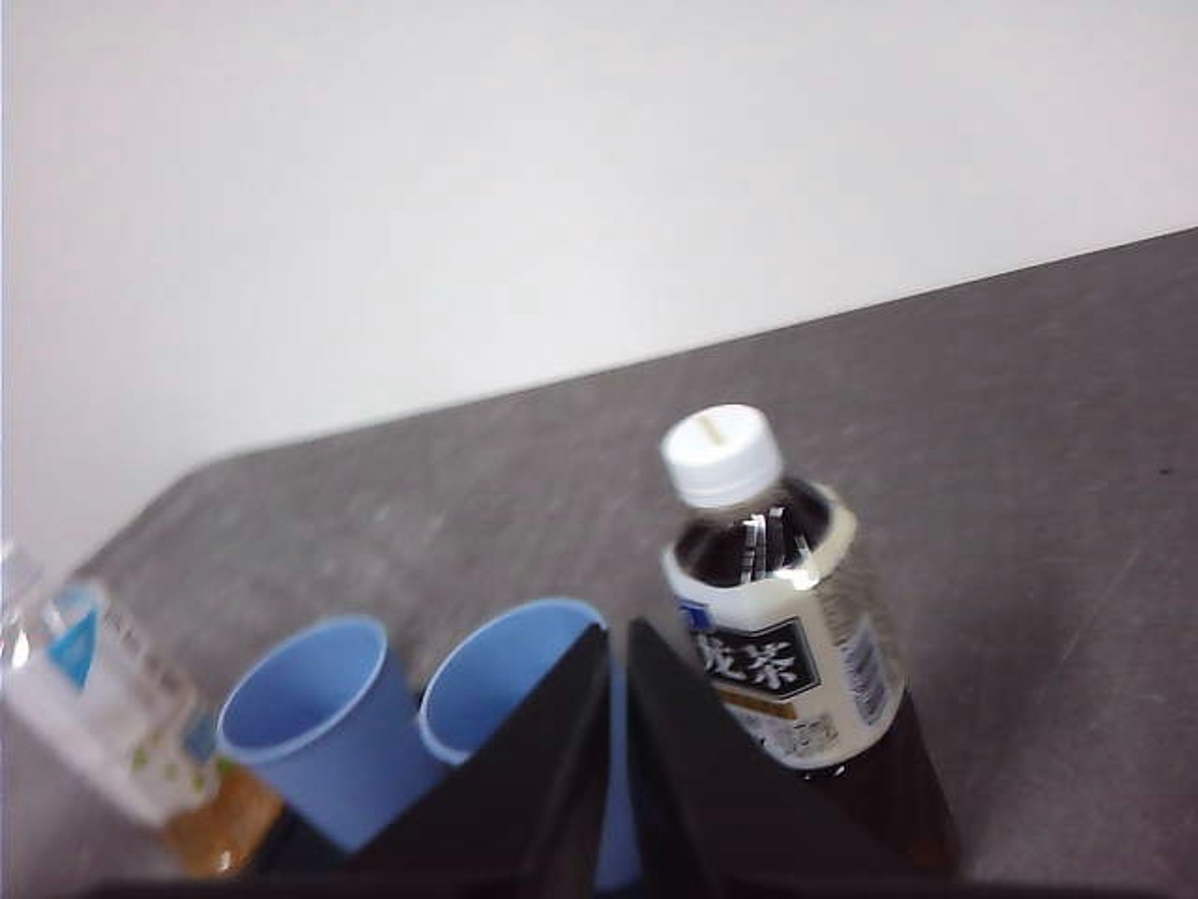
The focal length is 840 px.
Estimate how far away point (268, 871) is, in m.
0.44
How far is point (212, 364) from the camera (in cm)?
96.0
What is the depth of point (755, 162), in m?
0.68
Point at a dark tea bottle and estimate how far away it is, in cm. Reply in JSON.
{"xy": [768, 566], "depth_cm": 24.1}
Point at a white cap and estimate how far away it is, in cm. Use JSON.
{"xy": [721, 454], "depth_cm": 24.0}
